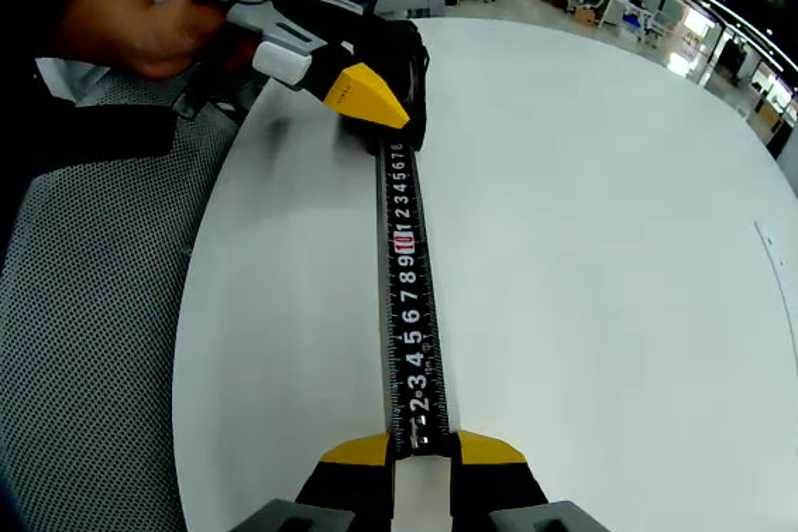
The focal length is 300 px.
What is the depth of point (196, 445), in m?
0.119
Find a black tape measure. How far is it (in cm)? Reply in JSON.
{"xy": [418, 424], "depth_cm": 10.8}
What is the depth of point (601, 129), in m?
0.209
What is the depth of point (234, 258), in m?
0.166
